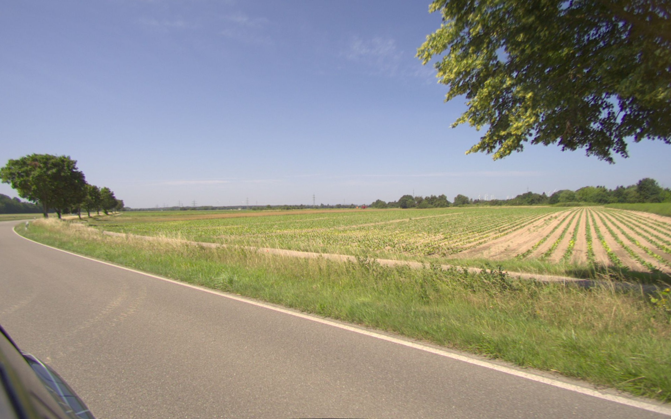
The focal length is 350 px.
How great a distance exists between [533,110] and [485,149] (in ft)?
3.66

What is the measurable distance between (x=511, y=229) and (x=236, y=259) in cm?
3218

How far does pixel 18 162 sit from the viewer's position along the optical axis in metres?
49.9

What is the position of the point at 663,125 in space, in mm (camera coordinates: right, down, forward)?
(5555, -1342, 5814)

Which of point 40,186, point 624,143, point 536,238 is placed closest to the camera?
point 624,143

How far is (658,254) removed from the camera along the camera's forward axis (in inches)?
604

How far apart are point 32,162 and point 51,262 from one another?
52.4 m

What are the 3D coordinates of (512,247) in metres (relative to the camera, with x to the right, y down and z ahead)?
(10.47, 2.18, 20.05)

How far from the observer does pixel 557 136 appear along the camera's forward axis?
242 inches

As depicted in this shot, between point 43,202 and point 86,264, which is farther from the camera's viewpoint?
point 43,202

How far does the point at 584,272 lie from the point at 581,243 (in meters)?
14.2

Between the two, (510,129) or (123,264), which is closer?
(510,129)

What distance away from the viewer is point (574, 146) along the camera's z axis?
23.3 ft

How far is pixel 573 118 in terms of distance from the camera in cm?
596

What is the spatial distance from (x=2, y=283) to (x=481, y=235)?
2870 cm

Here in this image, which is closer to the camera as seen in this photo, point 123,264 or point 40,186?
point 123,264

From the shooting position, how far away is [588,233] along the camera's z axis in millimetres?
27024

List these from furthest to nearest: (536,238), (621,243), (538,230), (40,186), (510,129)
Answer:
(40,186), (538,230), (536,238), (621,243), (510,129)

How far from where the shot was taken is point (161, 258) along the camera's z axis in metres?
10.5

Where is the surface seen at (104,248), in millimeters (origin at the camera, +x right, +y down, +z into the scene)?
(-9253, 1582, 14274)

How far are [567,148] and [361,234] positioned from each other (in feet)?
91.0

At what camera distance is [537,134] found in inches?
231

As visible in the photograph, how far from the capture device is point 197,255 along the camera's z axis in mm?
11312
